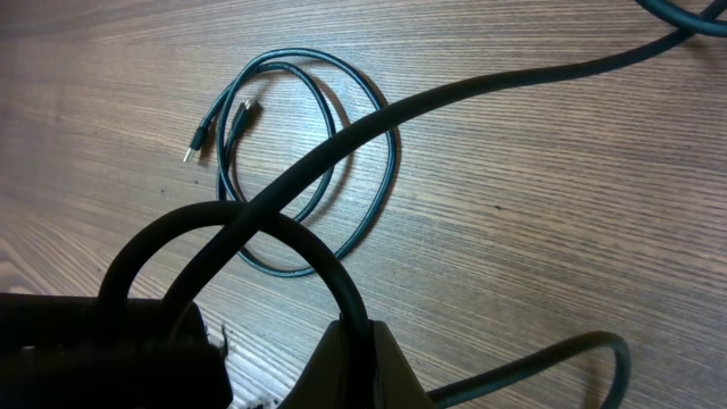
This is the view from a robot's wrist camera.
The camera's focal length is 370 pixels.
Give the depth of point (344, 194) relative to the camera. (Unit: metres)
0.252 m
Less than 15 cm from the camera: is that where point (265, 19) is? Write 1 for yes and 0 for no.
0
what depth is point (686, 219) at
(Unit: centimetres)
16.8 cm
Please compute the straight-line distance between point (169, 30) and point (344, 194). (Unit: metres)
0.256 m
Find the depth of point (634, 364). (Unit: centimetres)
17.4 cm
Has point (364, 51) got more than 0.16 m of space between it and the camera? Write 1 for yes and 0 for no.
1
